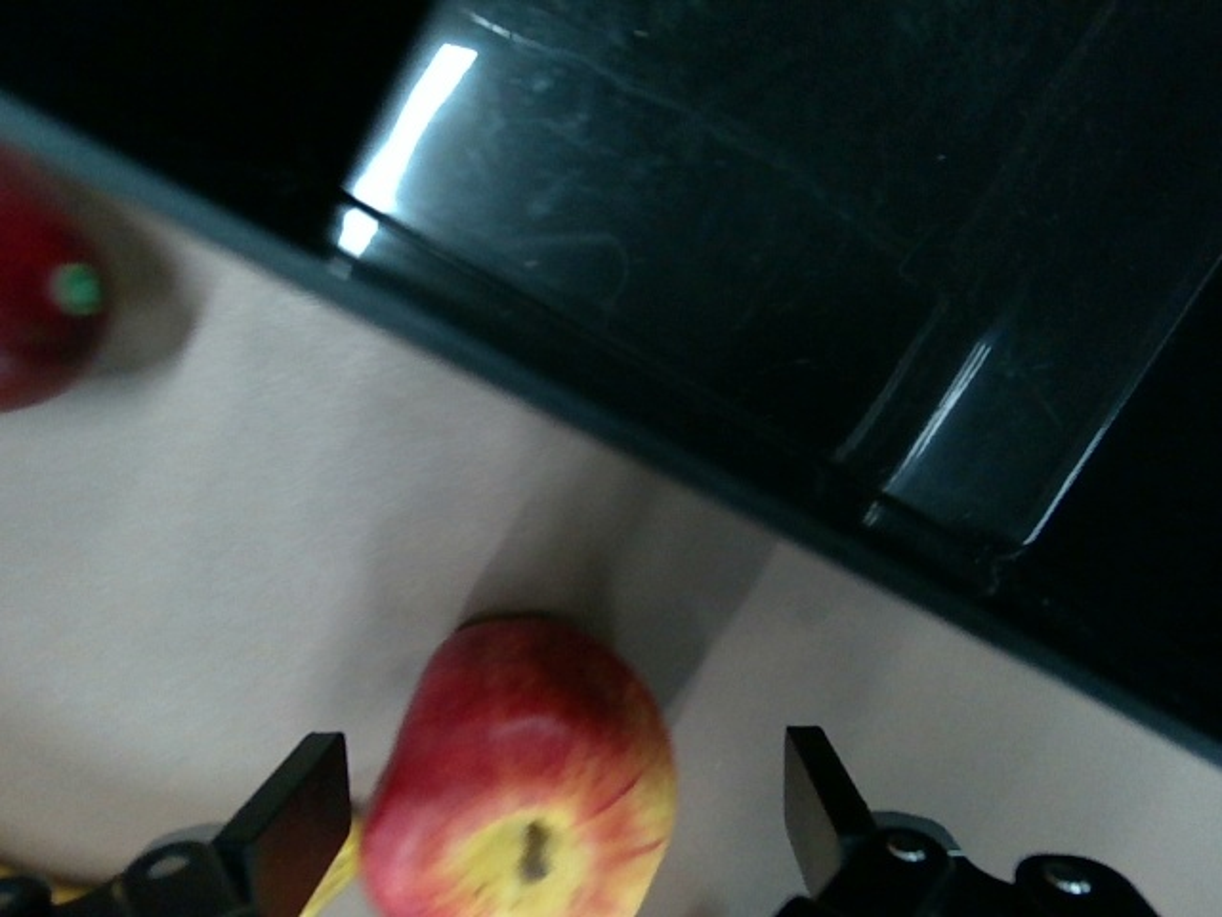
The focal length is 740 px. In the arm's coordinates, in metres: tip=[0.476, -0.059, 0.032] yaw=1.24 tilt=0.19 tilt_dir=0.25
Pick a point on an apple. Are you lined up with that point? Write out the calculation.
Apple: pixel (522, 774)
Where the gripper would land: (570, 746)
Gap right in the image ≈ -0.009 m
Gap up in the image ≈ 0.008 m (as if seen from straight overhead; perspective puts the point's pixel below the landing spot)
Image right, in the arm's axes = (cos(yaw), sin(yaw)) = (cos(1.24), sin(1.24)) = (0.325, 0.946)
Image up, in the arm's axes = (-sin(yaw), cos(yaw)) = (-0.946, 0.325)
Move = gap right · image right + gap up · image up = -0.009 · (0.325, 0.946) + 0.008 · (-0.946, 0.325) = (-0.010, -0.006) m
Goal = tip + move = (0.476, -0.059) + (-0.010, -0.006) = (0.466, -0.065) m
Distance to move = √((-0.010)² + (-0.006)²) = 0.012 m
Lined up (within 0.02 m)? 0.012 < 0.02, so yes
